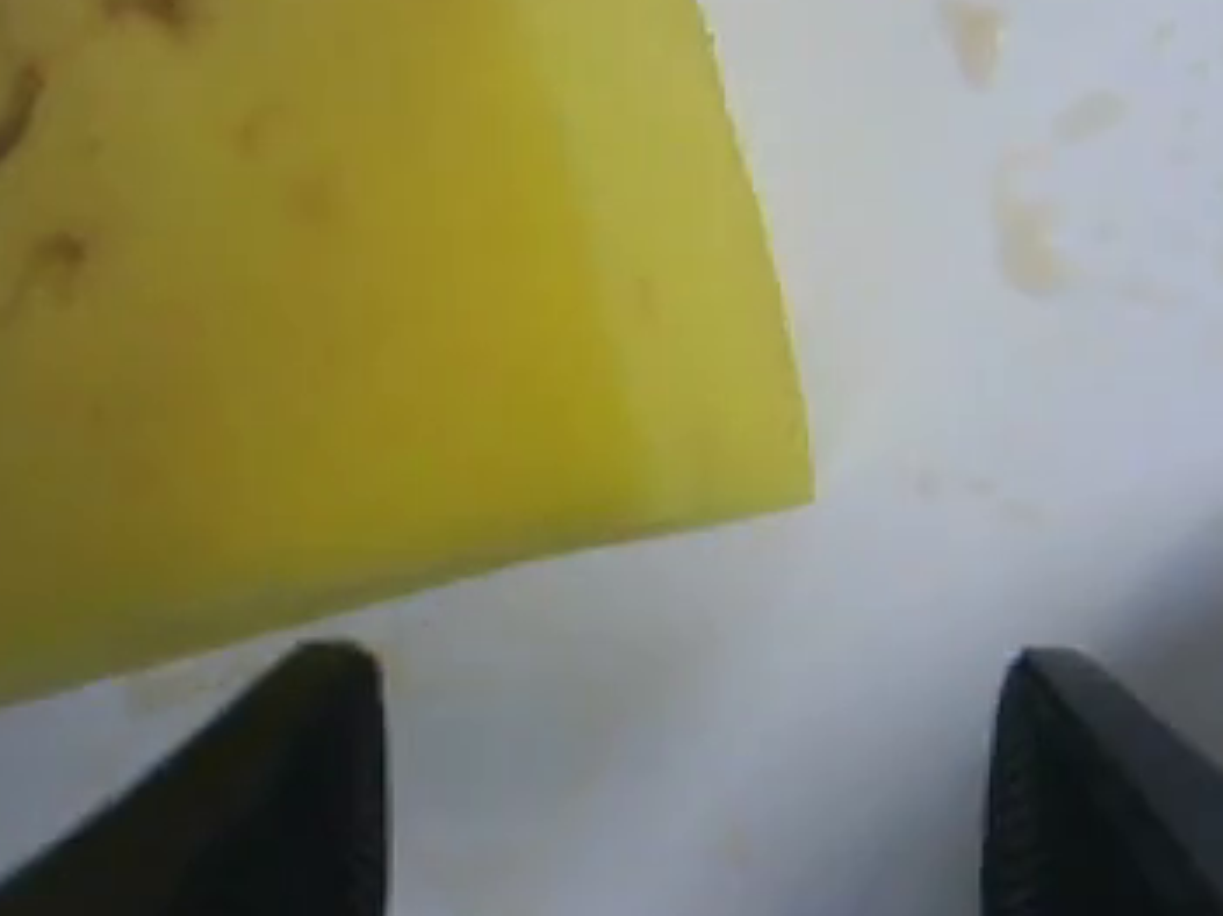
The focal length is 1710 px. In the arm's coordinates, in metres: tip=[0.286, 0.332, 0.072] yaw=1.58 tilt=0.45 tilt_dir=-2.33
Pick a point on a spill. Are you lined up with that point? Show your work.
Spill: pixel (977, 36)
Where the gripper would land: (893, 643)
Error right in the image: about 0.007 m
Error up in the image: about 0.069 m
Image right, in the arm's axes = (cos(yaw), sin(yaw)) = (cos(1.58), sin(1.58)) = (-0.009, 1.000)
Image up, in the arm's axes = (-sin(yaw), cos(yaw)) = (-1.000, -0.009)
Move = error right * image right + error up * image up = 0.007 * (-0.009, 1.000) + 0.069 * (-1.000, -0.009) = (-0.069, 0.006) m
Goal = tip + move = (0.286, 0.332) + (-0.069, 0.006) = (0.217, 0.338) m
Length of the move = sqrt((-0.069)^2 + 0.006^2) = 0.069 m
Lined up (within 0.02 m)? 0.069 >= 0.02, so no
